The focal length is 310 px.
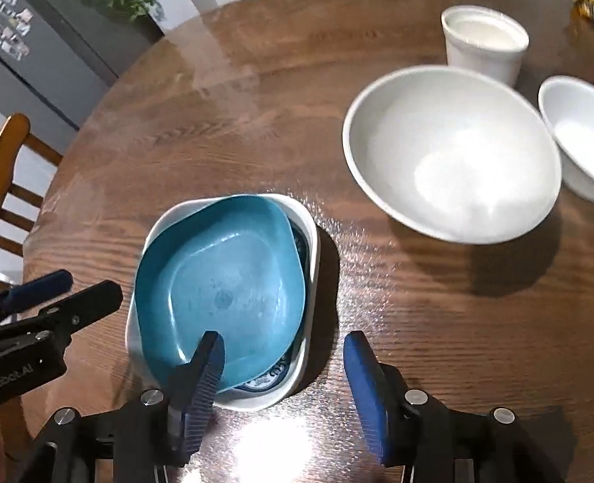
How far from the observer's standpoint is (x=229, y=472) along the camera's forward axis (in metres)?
0.17

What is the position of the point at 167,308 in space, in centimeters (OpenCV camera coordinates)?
(-10.0, 5.1, 22.1)

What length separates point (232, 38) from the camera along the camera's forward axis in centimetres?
40.8

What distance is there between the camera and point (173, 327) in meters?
0.21

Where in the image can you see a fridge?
(2,31)

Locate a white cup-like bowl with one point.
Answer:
[483, 40]

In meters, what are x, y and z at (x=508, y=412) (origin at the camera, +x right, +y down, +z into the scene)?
(0.061, 0.047, 0.062)

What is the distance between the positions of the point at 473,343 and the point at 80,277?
38.4cm

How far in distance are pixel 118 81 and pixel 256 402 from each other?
655mm

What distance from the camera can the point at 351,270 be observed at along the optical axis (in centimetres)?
20.5

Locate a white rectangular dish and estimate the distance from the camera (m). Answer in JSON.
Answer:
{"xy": [311, 242], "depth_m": 0.195}

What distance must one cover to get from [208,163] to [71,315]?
0.671 feet

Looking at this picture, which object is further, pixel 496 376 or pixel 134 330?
pixel 134 330

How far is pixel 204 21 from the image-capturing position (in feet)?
1.62

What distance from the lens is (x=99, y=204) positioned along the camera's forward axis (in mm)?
334

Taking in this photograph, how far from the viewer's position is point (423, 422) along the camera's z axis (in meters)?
0.06

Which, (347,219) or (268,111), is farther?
(268,111)

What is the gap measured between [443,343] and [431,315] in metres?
0.02

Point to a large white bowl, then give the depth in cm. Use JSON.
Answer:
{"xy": [450, 153], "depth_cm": 20.7}

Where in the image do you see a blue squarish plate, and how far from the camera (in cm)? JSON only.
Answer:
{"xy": [219, 277], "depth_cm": 21.8}

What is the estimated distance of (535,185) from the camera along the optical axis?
143 mm

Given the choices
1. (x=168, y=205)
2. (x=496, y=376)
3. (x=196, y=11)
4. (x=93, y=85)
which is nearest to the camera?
(x=496, y=376)
